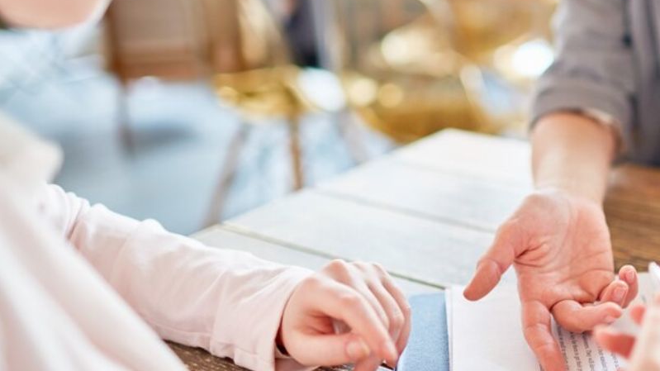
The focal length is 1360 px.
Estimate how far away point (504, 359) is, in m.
0.881
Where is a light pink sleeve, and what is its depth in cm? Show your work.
Location: (185, 283)
Edges: (39, 202), (311, 367)
Size in the image = sqrt((311 - 39)**2 + (367 - 202)**2) = 318 px
Physical size ~ 21.4 cm
Depth = focal length * physical size / size in the image = 1360 * 21.4 / 318 = 91.5 cm
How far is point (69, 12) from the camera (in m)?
0.701
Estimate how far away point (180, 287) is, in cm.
91.4
